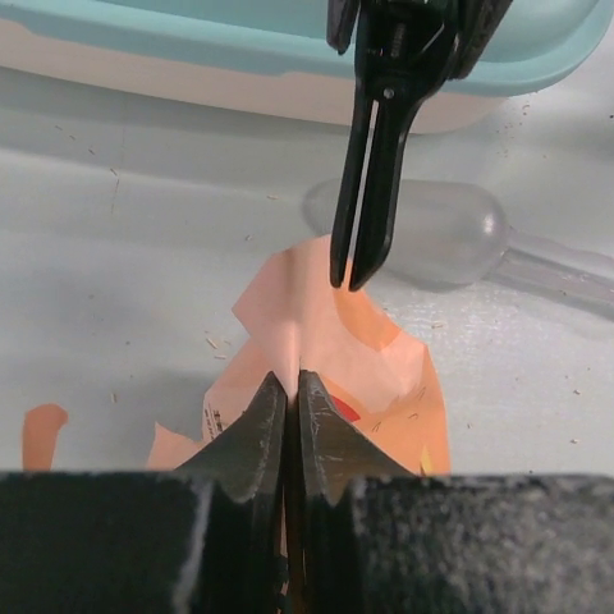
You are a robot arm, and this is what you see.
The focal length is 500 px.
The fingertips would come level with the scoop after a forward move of 14 centimeters.
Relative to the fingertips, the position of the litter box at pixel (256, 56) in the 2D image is higher.
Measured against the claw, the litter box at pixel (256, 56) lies left.
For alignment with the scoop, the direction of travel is right.
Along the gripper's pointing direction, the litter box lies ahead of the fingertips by 16 centimeters.
